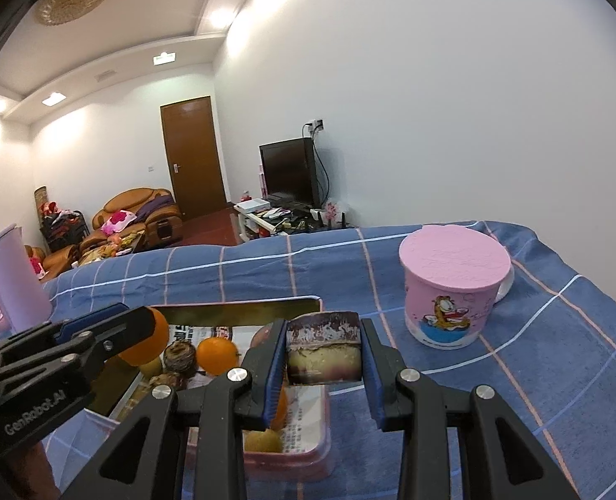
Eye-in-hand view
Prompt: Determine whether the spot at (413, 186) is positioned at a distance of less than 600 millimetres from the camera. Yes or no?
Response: no

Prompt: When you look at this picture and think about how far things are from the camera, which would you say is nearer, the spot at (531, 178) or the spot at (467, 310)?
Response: the spot at (467, 310)

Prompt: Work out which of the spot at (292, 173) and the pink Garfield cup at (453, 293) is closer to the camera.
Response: the pink Garfield cup at (453, 293)

